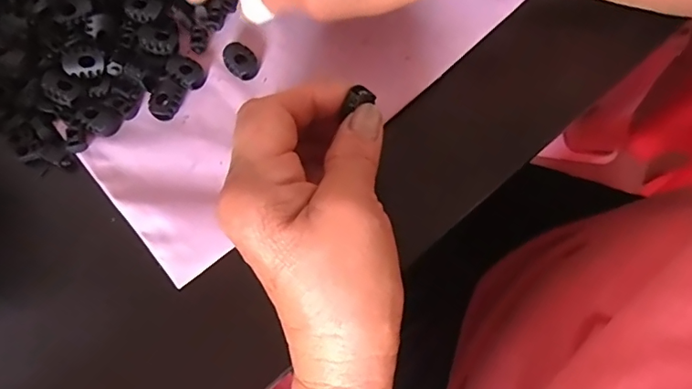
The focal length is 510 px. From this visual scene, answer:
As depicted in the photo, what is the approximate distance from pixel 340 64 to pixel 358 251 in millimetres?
144

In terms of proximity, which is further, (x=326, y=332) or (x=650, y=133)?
(x=650, y=133)

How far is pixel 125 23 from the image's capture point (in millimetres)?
294

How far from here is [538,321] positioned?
0.30 m

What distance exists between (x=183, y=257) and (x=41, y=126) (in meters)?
0.11

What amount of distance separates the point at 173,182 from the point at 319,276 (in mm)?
124

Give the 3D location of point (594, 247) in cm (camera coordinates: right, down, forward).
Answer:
(16.2, 3.4, 33.3)

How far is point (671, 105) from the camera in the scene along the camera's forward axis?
98.8cm

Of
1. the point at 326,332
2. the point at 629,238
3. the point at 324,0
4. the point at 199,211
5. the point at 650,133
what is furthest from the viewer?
the point at 650,133

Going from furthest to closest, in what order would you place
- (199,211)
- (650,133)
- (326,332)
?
(650,133) > (199,211) > (326,332)

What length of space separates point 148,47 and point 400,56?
142 mm

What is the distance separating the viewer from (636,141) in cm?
106.1

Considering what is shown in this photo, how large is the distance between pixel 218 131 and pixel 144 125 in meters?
0.04

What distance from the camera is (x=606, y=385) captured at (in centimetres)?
18.8

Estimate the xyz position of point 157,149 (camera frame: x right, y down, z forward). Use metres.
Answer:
(-0.104, -0.025, 0.284)

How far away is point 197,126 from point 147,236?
6.7 centimetres

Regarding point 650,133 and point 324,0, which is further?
point 650,133

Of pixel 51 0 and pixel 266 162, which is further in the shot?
pixel 51 0

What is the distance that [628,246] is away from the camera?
0.29 m

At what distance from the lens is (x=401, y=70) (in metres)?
0.29

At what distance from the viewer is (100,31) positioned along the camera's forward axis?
0.941 feet

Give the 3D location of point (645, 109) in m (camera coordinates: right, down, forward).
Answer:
(0.595, -0.169, 1.017)

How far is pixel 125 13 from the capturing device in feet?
0.96
